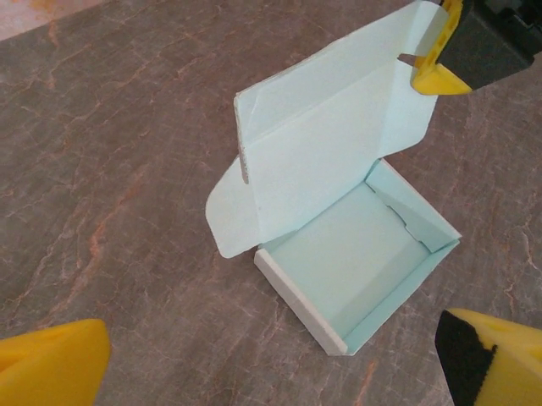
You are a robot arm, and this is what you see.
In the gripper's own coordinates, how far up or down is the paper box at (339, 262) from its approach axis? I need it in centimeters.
The gripper should go 11.3 cm down.
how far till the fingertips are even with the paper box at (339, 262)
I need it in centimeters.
About 18.7 cm.
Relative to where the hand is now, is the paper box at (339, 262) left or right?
Should be right.
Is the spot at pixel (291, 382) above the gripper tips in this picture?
No.
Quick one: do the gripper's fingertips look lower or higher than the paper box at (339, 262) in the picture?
The gripper's fingertips are lower in the picture.
